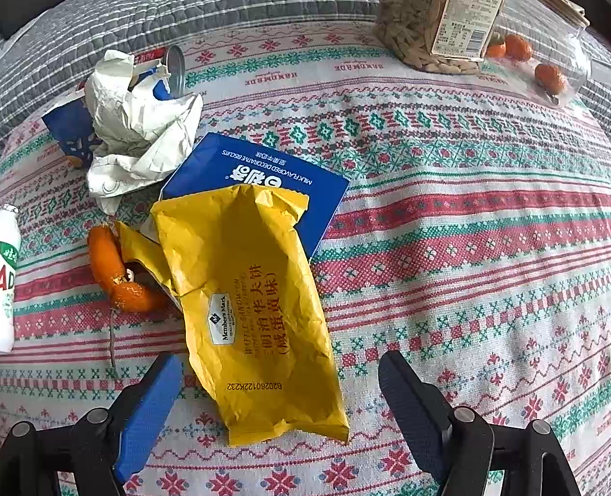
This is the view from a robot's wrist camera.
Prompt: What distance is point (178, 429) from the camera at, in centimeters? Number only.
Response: 12

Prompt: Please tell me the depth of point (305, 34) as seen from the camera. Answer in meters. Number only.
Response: 0.22

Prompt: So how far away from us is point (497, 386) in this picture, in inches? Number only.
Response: 5

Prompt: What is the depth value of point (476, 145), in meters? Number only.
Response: 0.18

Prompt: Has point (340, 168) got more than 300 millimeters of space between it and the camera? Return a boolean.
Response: False

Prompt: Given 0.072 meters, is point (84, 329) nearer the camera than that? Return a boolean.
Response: False

